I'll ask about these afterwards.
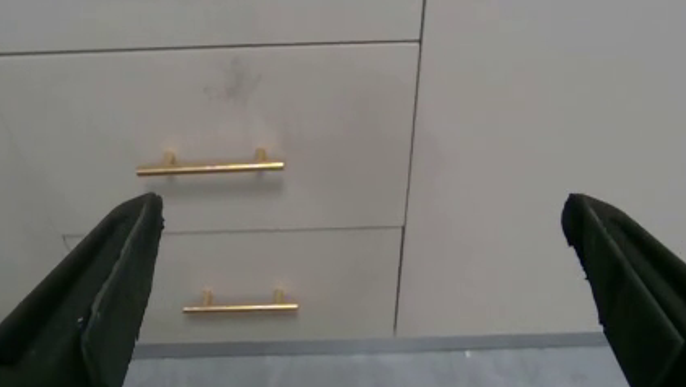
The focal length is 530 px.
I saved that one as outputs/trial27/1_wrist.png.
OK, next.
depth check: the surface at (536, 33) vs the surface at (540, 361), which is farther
surface at (540, 361)
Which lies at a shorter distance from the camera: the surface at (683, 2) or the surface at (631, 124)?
surface at (683, 2)
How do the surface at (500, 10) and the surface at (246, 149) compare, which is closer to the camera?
surface at (500, 10)
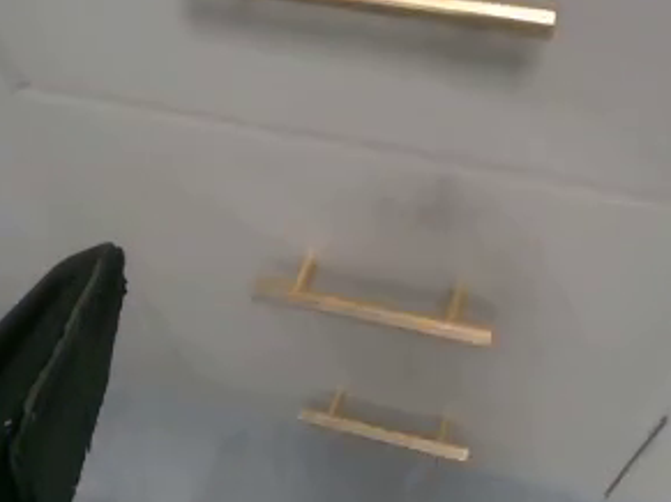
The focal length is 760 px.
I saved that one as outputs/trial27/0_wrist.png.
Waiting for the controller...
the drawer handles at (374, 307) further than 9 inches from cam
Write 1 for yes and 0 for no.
1
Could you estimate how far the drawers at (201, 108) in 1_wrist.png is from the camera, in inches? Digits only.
20.8
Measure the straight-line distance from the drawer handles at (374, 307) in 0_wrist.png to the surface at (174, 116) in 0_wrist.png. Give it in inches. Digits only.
7.3
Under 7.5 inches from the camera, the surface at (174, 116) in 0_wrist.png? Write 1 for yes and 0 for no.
0
